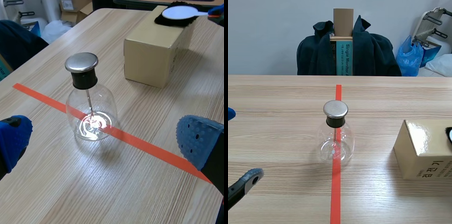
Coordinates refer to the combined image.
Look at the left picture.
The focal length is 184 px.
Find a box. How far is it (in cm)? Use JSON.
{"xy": [149, 51], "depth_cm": 36.6}
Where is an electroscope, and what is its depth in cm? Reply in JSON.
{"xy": [91, 112], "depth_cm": 31.3}
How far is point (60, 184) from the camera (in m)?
0.313
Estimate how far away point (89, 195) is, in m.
0.293
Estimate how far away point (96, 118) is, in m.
0.320
